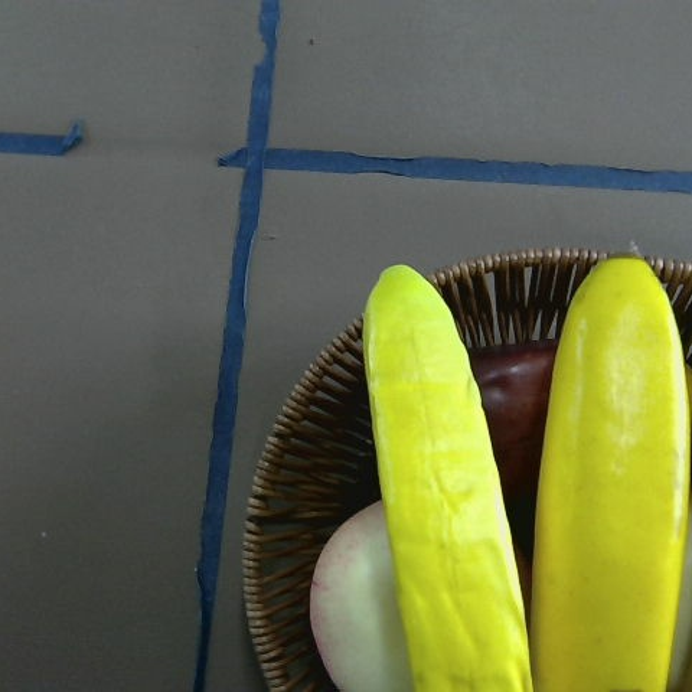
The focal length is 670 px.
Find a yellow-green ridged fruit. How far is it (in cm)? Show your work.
Position in the image: (459, 597)
Edge pixels: (382, 491), (496, 472)
Size in pixels = √((496 − 382)² + (491 − 472)²) = 116 px
Physical size ≈ 3.2 cm
Depth = focal length × physical size / size in pixels = 670 × 3.2 / 116 = 18.5 cm
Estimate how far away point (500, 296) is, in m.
0.264
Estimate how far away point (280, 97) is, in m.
0.313
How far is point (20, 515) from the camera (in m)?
0.306
